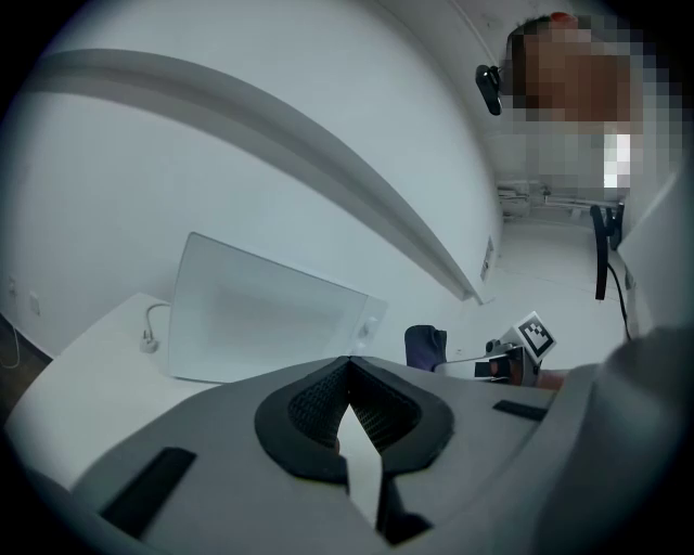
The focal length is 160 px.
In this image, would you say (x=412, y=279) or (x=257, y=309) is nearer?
(x=257, y=309)

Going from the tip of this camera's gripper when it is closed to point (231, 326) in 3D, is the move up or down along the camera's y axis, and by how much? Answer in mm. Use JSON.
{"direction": "down", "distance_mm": 25}

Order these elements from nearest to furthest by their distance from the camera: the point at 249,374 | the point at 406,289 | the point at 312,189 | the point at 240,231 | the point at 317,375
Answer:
the point at 317,375, the point at 249,374, the point at 240,231, the point at 312,189, the point at 406,289

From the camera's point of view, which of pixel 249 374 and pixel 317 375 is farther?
pixel 249 374

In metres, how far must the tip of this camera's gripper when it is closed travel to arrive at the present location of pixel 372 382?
0.034

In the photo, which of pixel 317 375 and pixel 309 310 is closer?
pixel 317 375

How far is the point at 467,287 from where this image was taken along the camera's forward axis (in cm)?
168.9

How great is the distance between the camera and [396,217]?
3.029 ft

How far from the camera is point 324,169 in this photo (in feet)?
2.127

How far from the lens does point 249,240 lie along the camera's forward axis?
0.549 metres

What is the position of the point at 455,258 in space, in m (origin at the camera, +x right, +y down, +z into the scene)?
(0.858, -0.152, 1.163)

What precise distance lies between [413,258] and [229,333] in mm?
1128

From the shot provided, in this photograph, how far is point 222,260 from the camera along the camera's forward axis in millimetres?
195

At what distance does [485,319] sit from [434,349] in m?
2.784

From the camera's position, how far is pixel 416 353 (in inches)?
8.18

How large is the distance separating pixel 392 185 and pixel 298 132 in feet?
1.479

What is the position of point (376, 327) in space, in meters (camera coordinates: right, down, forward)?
(0.078, 0.138, 0.433)

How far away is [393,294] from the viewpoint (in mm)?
1056

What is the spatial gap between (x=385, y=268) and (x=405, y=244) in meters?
0.228

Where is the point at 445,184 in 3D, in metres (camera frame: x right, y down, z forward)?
(0.642, -0.617, 0.908)

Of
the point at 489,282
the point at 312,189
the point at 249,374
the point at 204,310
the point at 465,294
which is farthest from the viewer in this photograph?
the point at 489,282

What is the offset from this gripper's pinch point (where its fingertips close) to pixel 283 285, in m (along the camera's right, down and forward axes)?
(-0.115, -0.040, 0.151)

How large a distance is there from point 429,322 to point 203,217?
1.788 meters

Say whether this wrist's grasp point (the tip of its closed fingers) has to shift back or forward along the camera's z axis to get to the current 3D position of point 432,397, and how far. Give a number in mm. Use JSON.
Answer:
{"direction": "back", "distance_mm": 59}

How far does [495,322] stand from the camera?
6.364ft

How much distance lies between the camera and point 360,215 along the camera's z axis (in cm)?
79.9

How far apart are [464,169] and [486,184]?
755 mm
